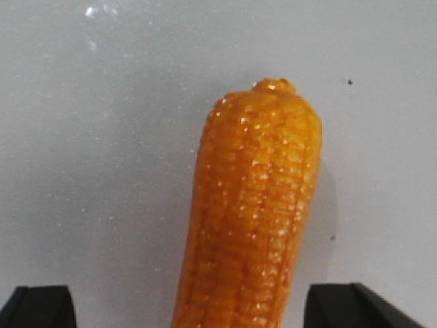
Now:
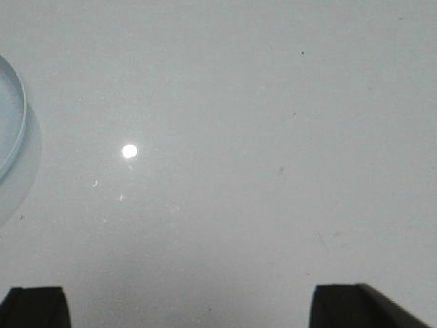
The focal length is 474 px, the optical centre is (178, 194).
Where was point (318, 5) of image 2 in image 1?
out of view
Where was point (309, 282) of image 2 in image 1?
out of view
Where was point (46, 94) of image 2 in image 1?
out of view
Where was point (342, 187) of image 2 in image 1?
out of view
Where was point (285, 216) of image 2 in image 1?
out of view
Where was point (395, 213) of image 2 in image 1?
out of view
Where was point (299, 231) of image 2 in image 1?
out of view
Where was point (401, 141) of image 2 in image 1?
out of view
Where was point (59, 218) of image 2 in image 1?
out of view
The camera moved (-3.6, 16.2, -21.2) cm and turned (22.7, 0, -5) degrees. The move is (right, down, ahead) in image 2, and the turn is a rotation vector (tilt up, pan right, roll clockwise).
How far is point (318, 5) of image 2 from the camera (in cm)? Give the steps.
Match in image 1: out of view, so can't triangulate
Estimated depth: about 43.7 cm
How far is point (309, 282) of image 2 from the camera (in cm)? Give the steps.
Match in image 1: out of view, so can't triangulate
Estimated depth: about 32.2 cm
